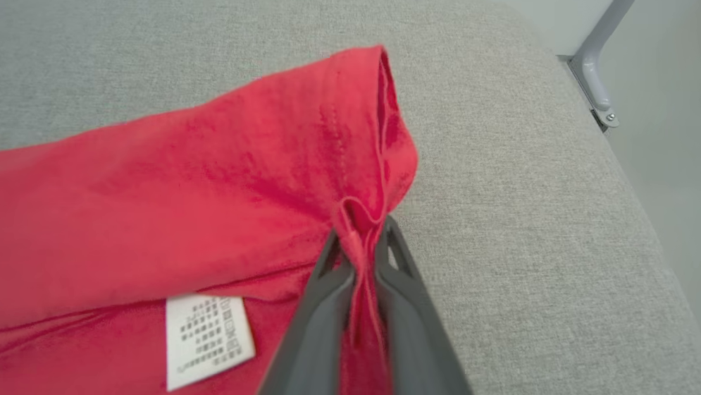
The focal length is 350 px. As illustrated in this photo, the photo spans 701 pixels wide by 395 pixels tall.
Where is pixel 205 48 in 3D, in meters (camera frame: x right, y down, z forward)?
(-0.102, -0.105, 0.242)

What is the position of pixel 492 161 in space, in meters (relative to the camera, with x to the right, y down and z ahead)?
(0.091, -0.023, 0.223)

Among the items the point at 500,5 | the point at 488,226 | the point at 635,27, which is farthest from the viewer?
the point at 635,27

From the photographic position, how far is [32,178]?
16.0cm

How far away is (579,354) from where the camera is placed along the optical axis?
167 mm

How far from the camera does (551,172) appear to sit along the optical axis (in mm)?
226

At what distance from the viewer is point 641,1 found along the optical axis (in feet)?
2.249

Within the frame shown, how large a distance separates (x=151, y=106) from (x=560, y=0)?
0.782 metres

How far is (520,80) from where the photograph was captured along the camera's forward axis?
0.277 meters

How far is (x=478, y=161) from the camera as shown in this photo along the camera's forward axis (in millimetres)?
221

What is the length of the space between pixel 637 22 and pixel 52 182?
94.6 centimetres

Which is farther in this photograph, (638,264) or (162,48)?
(162,48)

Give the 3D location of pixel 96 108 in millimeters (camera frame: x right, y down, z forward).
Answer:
(-152, -53, 204)

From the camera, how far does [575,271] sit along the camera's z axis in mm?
190

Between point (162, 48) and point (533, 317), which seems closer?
point (533, 317)

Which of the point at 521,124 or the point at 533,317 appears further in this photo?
the point at 521,124

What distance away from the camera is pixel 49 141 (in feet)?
0.618

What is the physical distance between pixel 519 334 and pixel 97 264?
0.628 feet

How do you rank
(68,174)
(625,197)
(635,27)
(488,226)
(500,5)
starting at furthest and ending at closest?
(635,27), (500,5), (625,197), (488,226), (68,174)

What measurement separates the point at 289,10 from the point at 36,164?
0.206 meters

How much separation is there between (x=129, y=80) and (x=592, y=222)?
0.991ft

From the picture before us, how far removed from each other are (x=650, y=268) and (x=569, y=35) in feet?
2.421

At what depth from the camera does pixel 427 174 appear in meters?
0.210
